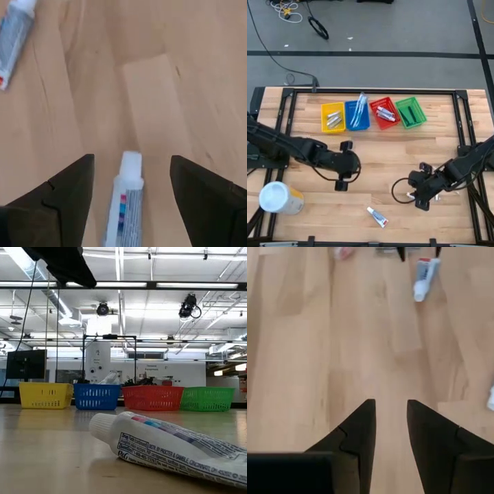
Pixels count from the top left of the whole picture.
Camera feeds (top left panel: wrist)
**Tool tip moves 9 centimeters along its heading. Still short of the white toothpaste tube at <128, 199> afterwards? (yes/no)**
no

